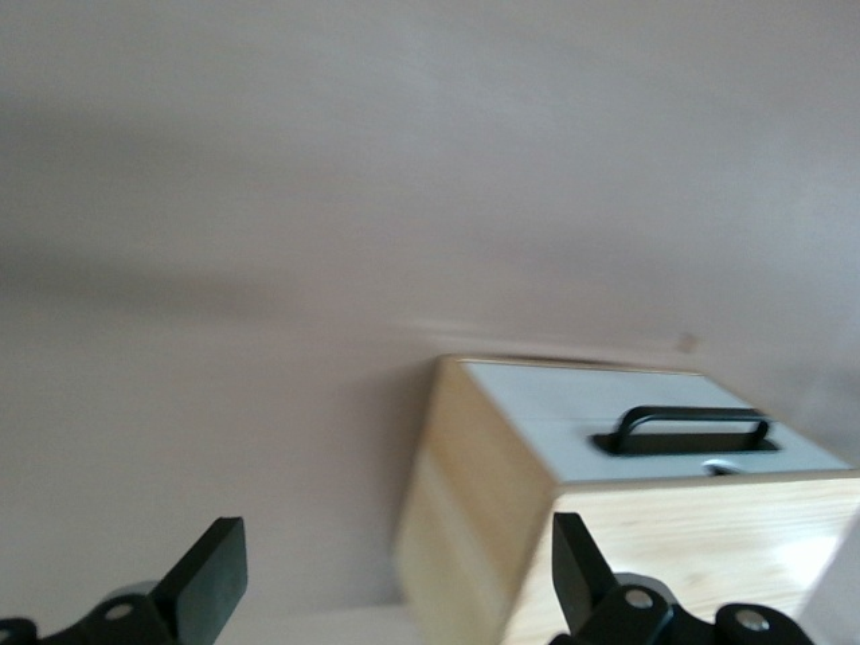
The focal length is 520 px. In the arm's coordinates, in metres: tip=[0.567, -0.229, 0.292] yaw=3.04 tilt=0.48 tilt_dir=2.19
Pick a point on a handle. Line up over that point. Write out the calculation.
Handle: pixel (620, 442)
Going straight down, the gripper lands at: (301, 259)
Error right in the image ≈ 0.203 m
Error up in the image ≈ -0.120 m
Image right, in the arm's axes = (cos(yaw), sin(yaw)) = (cos(3.04), sin(3.04)) = (-0.995, 0.101)
Image up, in the arm's axes = (-sin(yaw), cos(yaw)) = (-0.101, -0.995)
Move = error right × image right + error up × image up = 0.203 × (-0.995, 0.101) + (-0.120) × (-0.101, -0.995) = (-0.190, 0.140) m
New position = tip + move = (0.567, -0.229) + (-0.190, 0.140) = (0.377, -0.089) m
Distance to move = √((-0.190)² + 0.140²) = 0.236 m
Lined up to begin with (within 0.02 m)? 0.236 ≥ 0.02, so no
